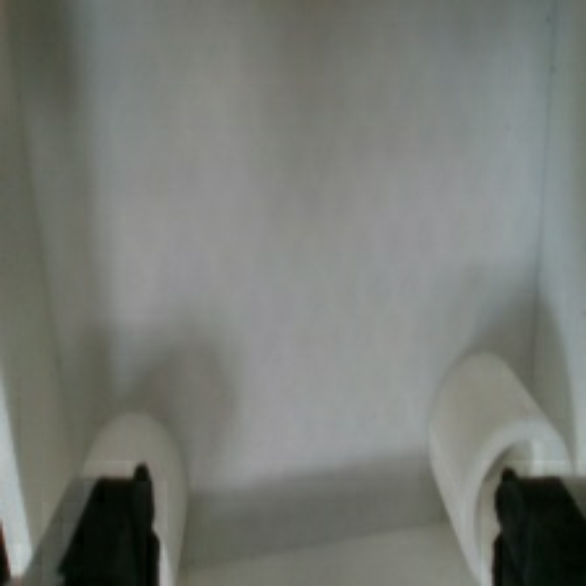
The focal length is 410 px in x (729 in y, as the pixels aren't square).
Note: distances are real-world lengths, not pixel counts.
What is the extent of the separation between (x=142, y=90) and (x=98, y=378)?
51 millimetres

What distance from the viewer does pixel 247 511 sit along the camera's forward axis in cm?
13.7

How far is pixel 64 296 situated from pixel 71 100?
0.032 meters

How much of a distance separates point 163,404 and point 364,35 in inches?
3.40

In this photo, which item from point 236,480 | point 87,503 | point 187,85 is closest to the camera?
point 87,503

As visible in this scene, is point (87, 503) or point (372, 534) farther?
point (372, 534)

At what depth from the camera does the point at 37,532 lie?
0.354ft

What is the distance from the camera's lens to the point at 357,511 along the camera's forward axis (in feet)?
0.459

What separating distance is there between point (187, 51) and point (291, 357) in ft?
0.193

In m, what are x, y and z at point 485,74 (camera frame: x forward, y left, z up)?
(0.120, -0.054, 0.035)

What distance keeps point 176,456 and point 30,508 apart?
1.51 inches

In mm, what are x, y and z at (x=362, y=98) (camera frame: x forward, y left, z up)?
(118, -19, 31)

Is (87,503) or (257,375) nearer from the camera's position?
(87,503)

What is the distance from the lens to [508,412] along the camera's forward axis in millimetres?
115

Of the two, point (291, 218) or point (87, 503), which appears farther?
point (291, 218)

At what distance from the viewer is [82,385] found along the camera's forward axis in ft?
0.411

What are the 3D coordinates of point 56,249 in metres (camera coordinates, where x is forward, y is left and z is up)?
(0.119, 0.069, 0.006)

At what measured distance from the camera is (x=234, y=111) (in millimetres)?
116

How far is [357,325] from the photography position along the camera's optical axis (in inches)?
5.11

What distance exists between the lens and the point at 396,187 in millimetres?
123

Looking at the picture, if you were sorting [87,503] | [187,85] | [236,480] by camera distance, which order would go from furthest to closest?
[236,480], [187,85], [87,503]

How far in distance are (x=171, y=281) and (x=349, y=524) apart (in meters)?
0.074

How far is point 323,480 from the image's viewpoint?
0.137 meters
